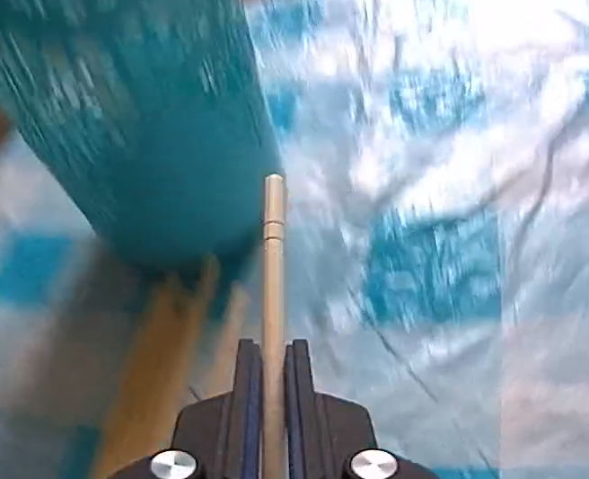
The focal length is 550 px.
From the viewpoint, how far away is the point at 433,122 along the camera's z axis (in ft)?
0.897

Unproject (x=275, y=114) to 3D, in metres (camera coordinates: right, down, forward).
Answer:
(-0.011, -0.072, 0.316)

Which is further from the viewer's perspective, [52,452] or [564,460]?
[52,452]

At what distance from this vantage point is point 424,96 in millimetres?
289

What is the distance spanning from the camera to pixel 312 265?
23.5cm

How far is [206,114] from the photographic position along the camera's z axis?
210 millimetres

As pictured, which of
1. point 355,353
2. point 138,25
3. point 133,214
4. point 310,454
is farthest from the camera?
point 133,214

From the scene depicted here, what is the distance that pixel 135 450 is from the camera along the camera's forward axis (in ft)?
0.633

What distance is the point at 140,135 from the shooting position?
7.90 inches

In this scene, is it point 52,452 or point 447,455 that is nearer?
point 447,455

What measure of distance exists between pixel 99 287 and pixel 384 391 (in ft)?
0.491

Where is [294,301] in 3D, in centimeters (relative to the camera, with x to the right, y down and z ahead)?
(0.0, 2.5, 22.5)

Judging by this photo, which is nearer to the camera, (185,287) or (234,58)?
(234,58)

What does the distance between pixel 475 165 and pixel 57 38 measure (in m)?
0.185

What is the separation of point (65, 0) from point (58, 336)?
15.7 cm

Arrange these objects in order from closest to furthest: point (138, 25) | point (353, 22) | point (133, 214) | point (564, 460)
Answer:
point (564, 460) → point (138, 25) → point (133, 214) → point (353, 22)

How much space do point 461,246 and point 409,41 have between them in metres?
0.169

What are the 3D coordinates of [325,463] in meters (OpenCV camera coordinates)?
(0.005, 0.034, 0.079)

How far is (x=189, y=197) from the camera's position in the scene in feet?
0.748

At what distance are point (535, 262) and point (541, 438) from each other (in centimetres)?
7.2

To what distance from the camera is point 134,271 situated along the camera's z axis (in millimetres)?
260

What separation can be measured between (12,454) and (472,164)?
245 millimetres

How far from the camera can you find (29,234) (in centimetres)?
30.6
